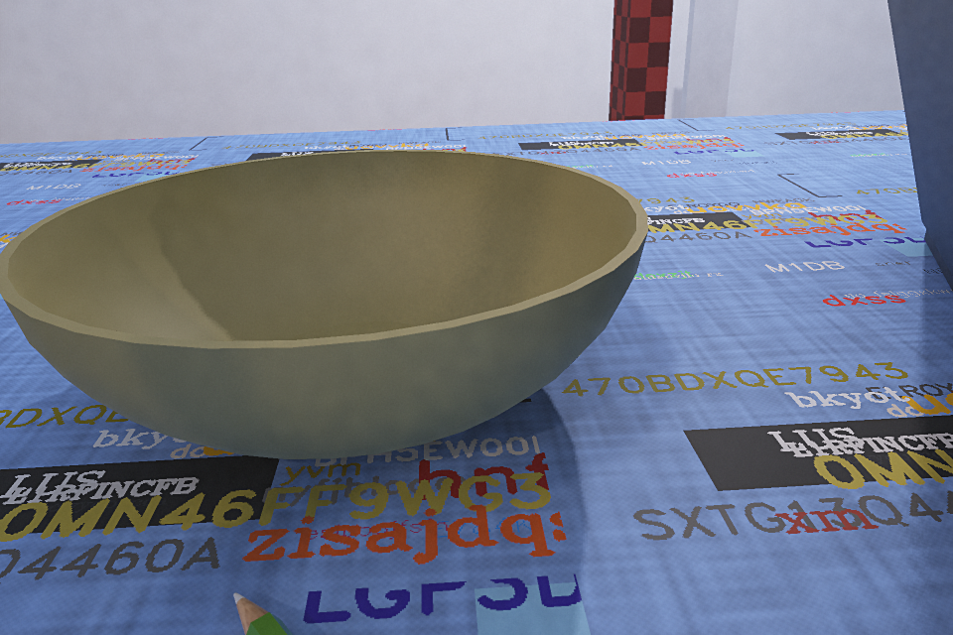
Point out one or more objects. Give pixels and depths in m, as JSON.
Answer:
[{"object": "bowl", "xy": [327, 281], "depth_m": 0.278}]

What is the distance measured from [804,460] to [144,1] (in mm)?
2441

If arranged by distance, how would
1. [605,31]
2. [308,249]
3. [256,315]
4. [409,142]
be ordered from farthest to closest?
[605,31] > [409,142] > [308,249] > [256,315]

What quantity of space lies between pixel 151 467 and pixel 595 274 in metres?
0.125

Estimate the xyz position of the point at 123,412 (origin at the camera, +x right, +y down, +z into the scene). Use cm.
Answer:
(-7.6, 2.1, 16.1)

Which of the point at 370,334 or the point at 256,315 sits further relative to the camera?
the point at 256,315

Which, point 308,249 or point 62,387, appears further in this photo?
point 308,249

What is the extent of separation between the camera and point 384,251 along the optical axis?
286mm

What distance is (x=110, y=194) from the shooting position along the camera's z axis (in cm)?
23.7

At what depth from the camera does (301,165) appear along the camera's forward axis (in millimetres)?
283

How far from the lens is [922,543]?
0.161m

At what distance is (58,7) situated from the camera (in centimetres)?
215.2

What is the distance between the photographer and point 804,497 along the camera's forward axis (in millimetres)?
176

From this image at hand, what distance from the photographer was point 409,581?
155 mm

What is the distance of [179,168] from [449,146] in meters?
0.191

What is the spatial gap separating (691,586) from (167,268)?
0.629ft

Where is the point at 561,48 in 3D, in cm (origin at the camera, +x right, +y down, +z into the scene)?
(27.0, -85.7, 236.8)

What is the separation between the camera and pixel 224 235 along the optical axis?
270 millimetres
